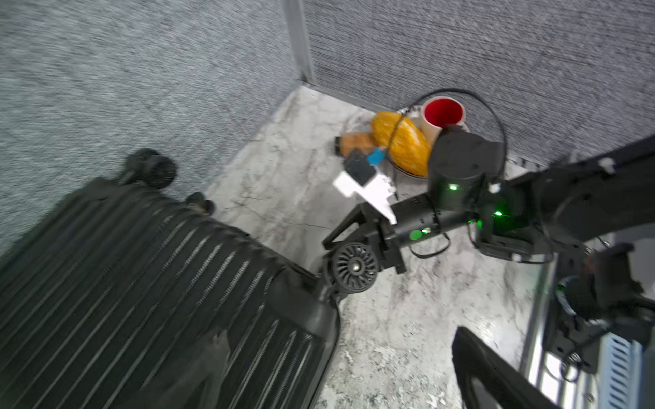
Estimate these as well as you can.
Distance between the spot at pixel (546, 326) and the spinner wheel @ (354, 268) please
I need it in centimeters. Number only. 37.6
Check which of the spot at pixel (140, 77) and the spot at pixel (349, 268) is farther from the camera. spot at pixel (140, 77)
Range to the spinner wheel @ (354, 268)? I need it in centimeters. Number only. 23.6
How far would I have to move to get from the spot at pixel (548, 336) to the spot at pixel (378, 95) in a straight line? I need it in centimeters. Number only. 60.5
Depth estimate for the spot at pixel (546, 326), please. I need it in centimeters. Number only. 37.5
